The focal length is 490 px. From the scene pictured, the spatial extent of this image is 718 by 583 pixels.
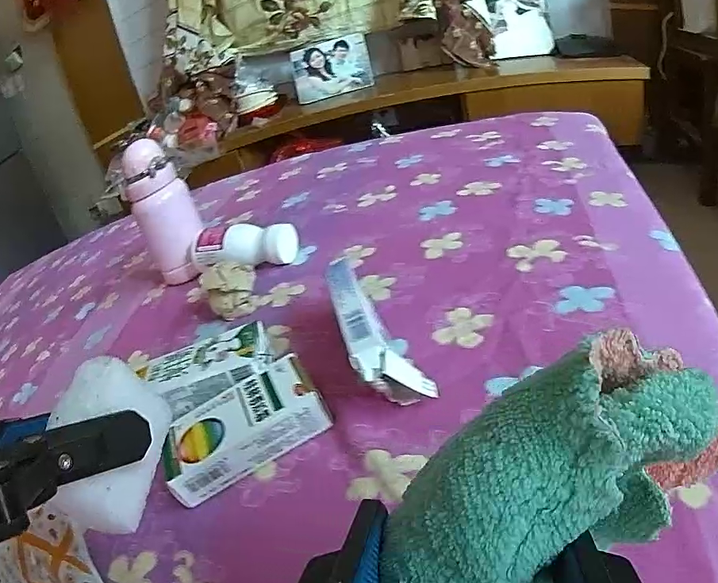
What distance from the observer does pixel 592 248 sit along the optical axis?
356 millimetres

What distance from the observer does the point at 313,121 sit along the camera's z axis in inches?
57.85

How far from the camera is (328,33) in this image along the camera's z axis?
4.900 ft

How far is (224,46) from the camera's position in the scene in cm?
152.4

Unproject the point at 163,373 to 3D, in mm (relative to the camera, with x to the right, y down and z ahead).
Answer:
(-140, 51, 323)

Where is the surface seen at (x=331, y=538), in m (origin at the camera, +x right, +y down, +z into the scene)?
(-0.017, 0.119, 0.219)

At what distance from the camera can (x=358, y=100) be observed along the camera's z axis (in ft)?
4.679

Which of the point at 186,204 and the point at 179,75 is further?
the point at 179,75

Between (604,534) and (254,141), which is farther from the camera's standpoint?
(254,141)

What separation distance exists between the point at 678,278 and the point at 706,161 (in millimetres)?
1178

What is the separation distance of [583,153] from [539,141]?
7.8 centimetres

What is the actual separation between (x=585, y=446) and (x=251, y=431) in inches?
8.45

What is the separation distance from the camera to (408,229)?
46.7cm

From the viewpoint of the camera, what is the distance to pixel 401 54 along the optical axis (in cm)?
156.6

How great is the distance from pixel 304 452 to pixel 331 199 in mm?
387

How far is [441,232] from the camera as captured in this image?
442 millimetres

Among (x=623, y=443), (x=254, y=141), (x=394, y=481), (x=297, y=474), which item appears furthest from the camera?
(x=254, y=141)

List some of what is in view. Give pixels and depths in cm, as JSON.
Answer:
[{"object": "soft green cloth", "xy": [535, 488], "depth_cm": 8.3}]
